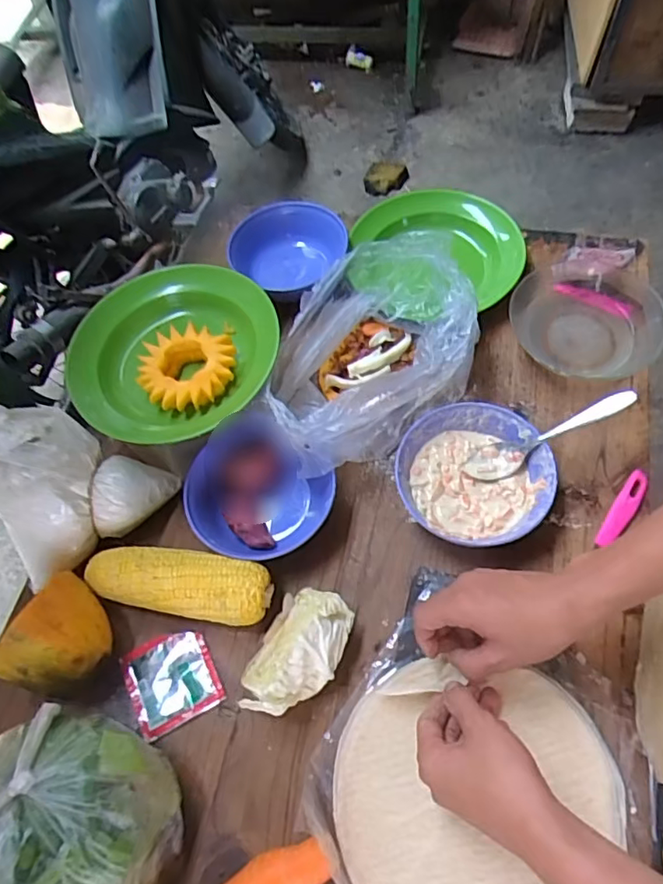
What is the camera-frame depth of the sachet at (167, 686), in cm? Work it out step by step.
Edge pixels: (155, 638), (186, 723)
Real size parallel to the image plane ≈ 8.3 cm
Apparent size = √((186 − 155)² + (723 − 638)²) = 90 px
Focal length ≈ 570 px
Distance = focal length × real size / apparent size = 570 × 8.3 / 90 = 52.6 cm
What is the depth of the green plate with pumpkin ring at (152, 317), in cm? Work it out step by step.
Edge pixels: (66, 353), (277, 353)
Real size parallel to the image plane ≈ 21.6 cm
Apparent size = 277 − 66 = 211 px
Distance = focal length × real size / apparent size = 570 × 21.6 / 211 = 58.4 cm
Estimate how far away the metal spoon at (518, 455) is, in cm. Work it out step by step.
Edge pixels: (461, 470), (637, 400)
Real size parallel to the image plane ≈ 18.1 cm
Apparent size = √((637 − 461)² + (470 − 400)²) = 189 px
Distance = focal length × real size / apparent size = 570 × 18.1 / 189 = 54.6 cm
